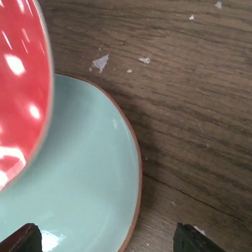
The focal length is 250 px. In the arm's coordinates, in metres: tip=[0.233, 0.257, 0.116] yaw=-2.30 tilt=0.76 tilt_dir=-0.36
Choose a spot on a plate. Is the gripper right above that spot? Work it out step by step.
Plate: at (83, 188)
Spot straight below the gripper: (150, 228)
Offset right in the picture ≈ -0.053 m
Offset up in the picture ≈ 0.031 m
Picture right, in the arm's axes = (cos(yaw), sin(yaw)) = (cos(-2.30), sin(-2.30)) = (-0.666, -0.746)
Picture up, in the arm's axes = (-sin(yaw), cos(yaw)) = (0.746, -0.666)
Move = offset right × picture right + offset up × picture up = -0.053 × (-0.666, -0.746) + 0.031 × (0.746, -0.666) = (0.058, 0.019) m
Target = tip + move = (0.233, 0.257) + (0.058, 0.019) = (0.291, 0.276) m
Length of the move = √(0.058² + 0.019²) = 0.061 m
Lined up (within 0.02 m)? 0.061 ≥ 0.02, so no
